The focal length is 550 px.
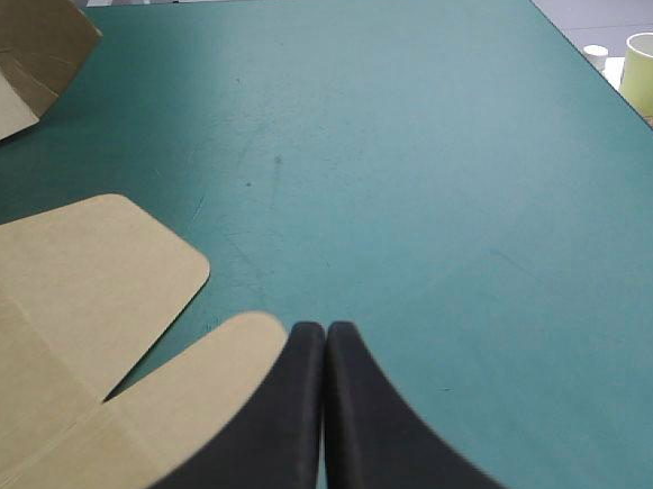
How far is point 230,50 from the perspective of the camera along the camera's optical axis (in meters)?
0.591

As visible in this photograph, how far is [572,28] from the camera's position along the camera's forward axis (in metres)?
1.709

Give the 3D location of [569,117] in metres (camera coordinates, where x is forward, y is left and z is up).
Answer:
(0.487, -0.212, 0.111)

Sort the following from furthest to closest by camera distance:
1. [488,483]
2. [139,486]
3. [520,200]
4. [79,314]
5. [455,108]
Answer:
[455,108] > [520,200] > [79,314] > [139,486] > [488,483]

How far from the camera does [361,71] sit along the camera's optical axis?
55.4 centimetres

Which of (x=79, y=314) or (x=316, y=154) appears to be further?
(x=316, y=154)

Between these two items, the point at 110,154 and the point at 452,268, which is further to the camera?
the point at 110,154

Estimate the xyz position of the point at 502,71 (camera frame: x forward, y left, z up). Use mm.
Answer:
(549, -175, 172)

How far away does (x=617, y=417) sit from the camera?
28.8cm

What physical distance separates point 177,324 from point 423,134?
0.861 feet

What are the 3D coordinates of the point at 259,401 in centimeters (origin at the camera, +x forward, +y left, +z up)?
(8.7, 1.0, -2.4)

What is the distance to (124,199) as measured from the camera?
0.410 meters

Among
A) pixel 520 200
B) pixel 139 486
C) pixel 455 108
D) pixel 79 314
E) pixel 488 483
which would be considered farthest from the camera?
pixel 455 108

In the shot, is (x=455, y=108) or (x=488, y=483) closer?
(x=488, y=483)

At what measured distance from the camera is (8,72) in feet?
1.521

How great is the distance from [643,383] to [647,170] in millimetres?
202

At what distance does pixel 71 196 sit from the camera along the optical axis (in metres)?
0.416

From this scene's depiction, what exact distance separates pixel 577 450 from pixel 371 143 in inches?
10.77

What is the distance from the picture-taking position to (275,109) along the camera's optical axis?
50.3 cm

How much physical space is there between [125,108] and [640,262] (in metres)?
0.434

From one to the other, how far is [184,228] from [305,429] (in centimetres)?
32.6

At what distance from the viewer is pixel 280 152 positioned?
1.490 feet

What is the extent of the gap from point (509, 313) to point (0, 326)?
29.6cm
